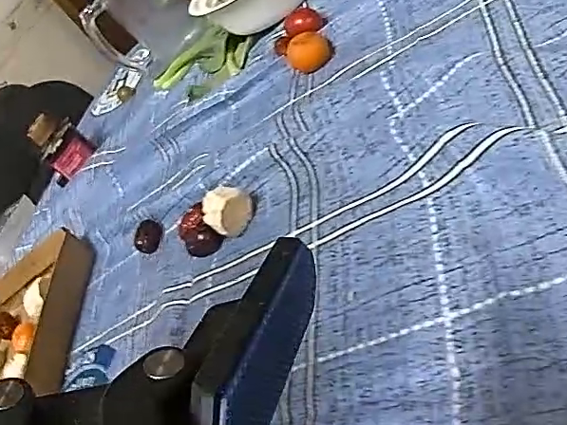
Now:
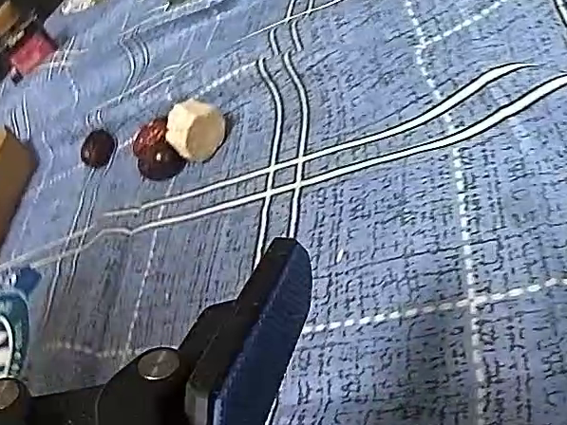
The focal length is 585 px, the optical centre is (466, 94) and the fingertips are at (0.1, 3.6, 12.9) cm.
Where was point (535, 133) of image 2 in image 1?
[486, 178]
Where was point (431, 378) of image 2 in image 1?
[421, 378]
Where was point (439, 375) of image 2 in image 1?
[426, 375]
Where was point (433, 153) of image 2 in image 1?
[413, 205]
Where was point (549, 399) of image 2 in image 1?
[503, 383]
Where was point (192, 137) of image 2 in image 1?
[225, 217]
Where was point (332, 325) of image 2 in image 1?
[349, 350]
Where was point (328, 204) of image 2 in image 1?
[338, 257]
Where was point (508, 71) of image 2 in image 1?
[459, 131]
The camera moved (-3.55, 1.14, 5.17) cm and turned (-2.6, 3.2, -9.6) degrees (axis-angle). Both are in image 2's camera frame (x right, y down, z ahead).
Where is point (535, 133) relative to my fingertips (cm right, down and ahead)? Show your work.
Same point in image 1: (486, 178)
Lens distortion: small
With the camera's turn undone = (486, 178) rotated by (2.6, -3.2, 9.6) degrees = (441, 151)
Disparity in x = 441 - 535 = -94 px
Pixels from centre = 441 - 466 = -25 px
Depth = (focal length * move right - pixels from centre * move ahead) / disparity = (585 * (-3.55) - (-25) * 5.17) / (-94) = (-2076.75 - (-129.25)) / (-94) = -1947.5 / (-94) = 20.7 cm
Right of the camera = (x - centre x) * depth / focal length = (535 - 466) * 20.7 / 585 = 2.4 cm
Down from the camera = (y - centre y) * depth / focal length = (133 - 94) * 20.7 / 585 = 1.4 cm
From the fingertips = (right, down, depth) - fingertips = (2.4, 1.4, 20.7) - (0.1, 3.6, 12.9) = (2.3, -2.2, 7.8) cm
Between the fingers? no
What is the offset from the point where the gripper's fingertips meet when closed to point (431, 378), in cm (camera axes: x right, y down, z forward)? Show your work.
Same point in image 1: (421, 378)
Lens distortion: too large to triangulate
Depth ≈ 15.6 cm
Right of the camera ≈ -1.0 cm
Down from the camera ≈ 8.3 cm
From the fingertips = (right, down, depth) - fingertips = (-1.0, 8.3, 15.6) - (0.1, 3.6, 12.9) = (-1.1, 4.7, 2.7) cm
Between the fingers? no
